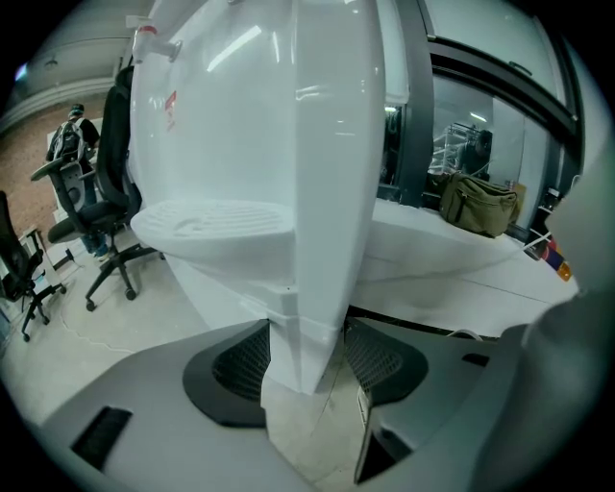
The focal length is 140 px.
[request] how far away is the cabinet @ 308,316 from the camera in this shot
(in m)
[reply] 0.093 meters
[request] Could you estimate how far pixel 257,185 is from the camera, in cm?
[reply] 8.5 centimeters
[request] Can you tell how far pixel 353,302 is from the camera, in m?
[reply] 0.432 meters
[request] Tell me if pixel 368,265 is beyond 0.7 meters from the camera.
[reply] No
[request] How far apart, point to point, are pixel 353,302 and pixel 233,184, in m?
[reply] 0.454 meters
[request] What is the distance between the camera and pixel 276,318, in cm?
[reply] 10.3 centimeters
